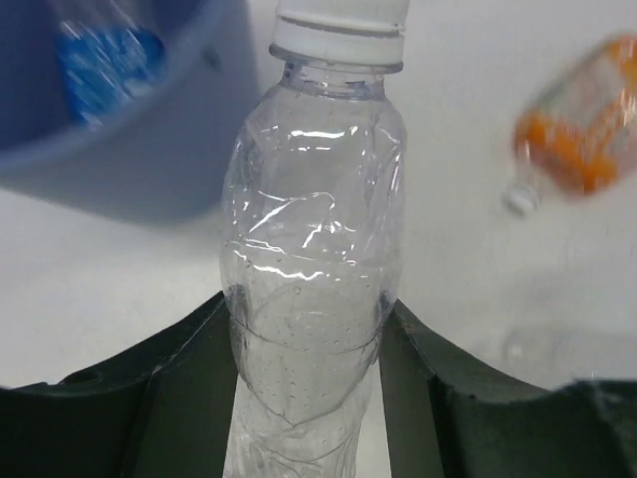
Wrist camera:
**Estimate depth: the spot at <219, 19>.**
0.198 m.

**Check whether the spot at <420, 344> lies at a greater depth than the spot at <495, 385>. Answer yes or no.**
Yes.

**What distance is there between the spot at <435, 350> and the spot at <219, 19>?**
0.180 m.

